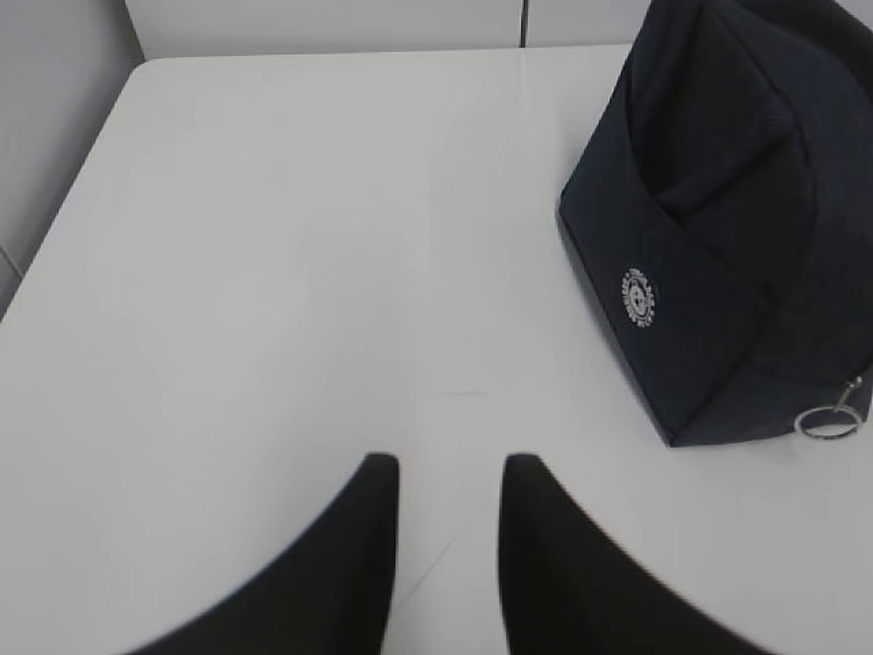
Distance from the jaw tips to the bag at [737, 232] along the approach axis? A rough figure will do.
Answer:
Looks like 200 mm.
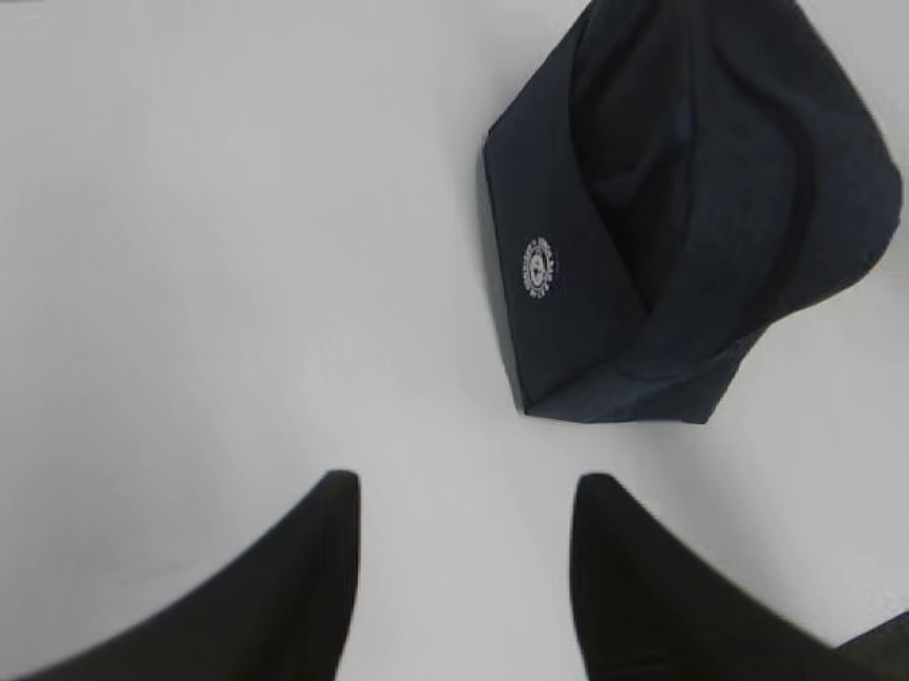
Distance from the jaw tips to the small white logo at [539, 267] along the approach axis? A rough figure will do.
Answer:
Looks like 267 mm.
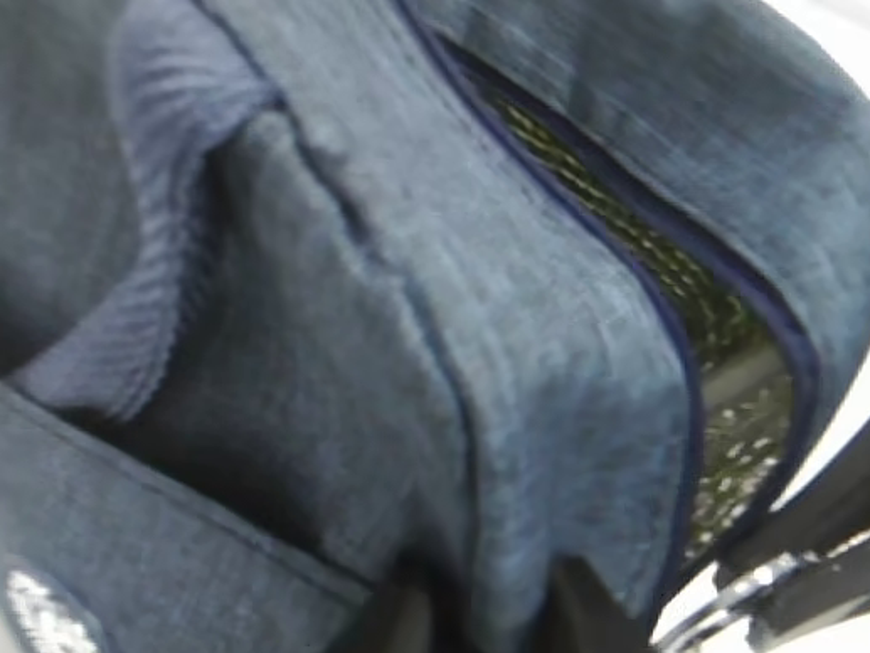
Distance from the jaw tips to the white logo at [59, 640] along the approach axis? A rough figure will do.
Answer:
Looks like 32 mm.
